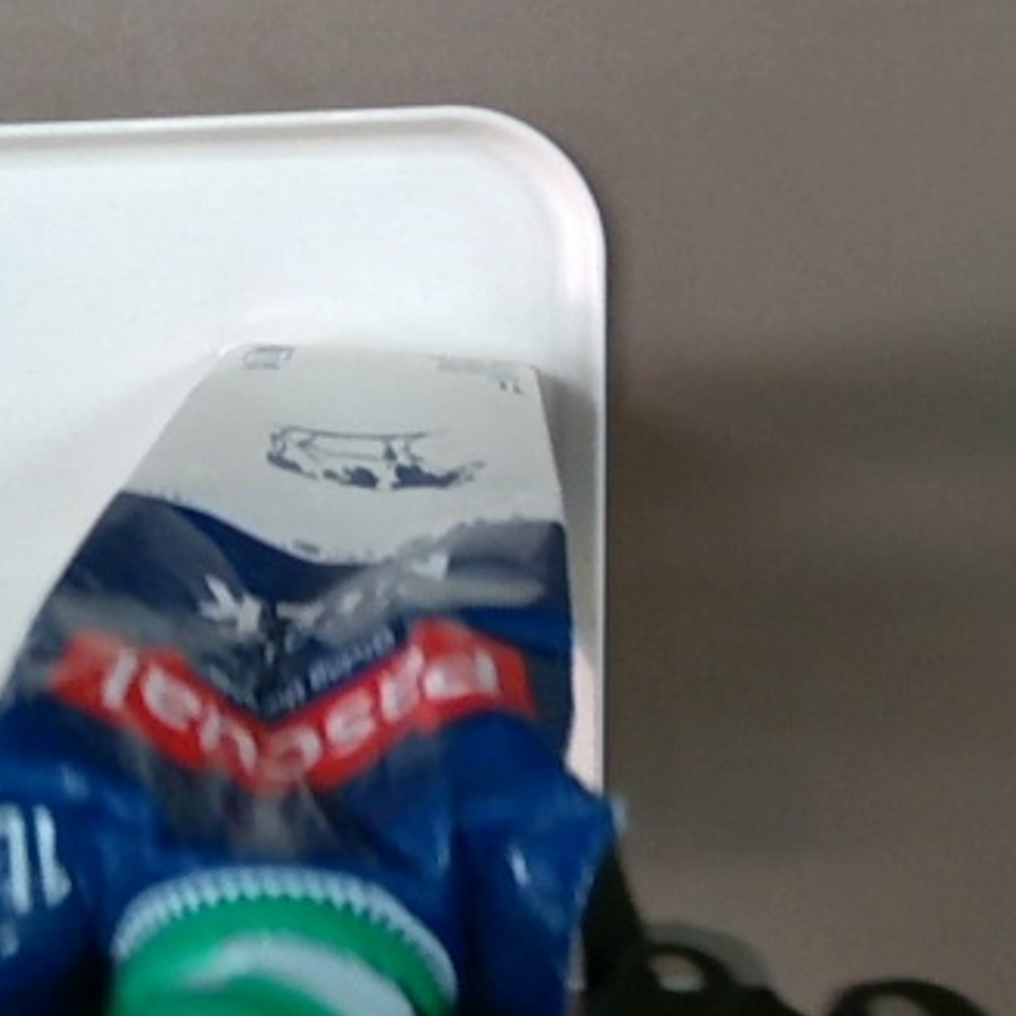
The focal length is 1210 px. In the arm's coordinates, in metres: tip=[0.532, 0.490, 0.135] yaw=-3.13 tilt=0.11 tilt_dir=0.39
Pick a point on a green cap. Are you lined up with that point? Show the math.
Green cap: pixel (262, 1008)
Spot straight below the gripper: (418, 576)
Offset right in the picture ~ 0.006 m (measured in the arm's xy plane; from this camera angle, the point appears left of the landing spot)
Offset up in the picture ~ 0.025 m (measured in the arm's xy plane; from this camera angle, the point appears below the landing spot)
Picture right, in the arm's axes = (cos(yaw), sin(yaw)) = (cos(-3.13), sin(-3.13)) = (-1.000, -0.012)
Picture up, in the arm's axes = (-sin(yaw), cos(yaw)) = (0.012, -1.000)
Move = offset right * picture right + offset up * picture up = 0.006 * (-1.000, -0.012) + 0.025 * (0.012, -1.000) = (-0.006, -0.025) m
New position = tip + move = (0.532, 0.490) + (-0.006, -0.025) = (0.526, 0.465) m
Length of the move = sqrt((-0.006)**2 + (-0.025)**2) = 0.026 m
Lined up (within 0.02 m)? 0.026 >= 0.02, so no
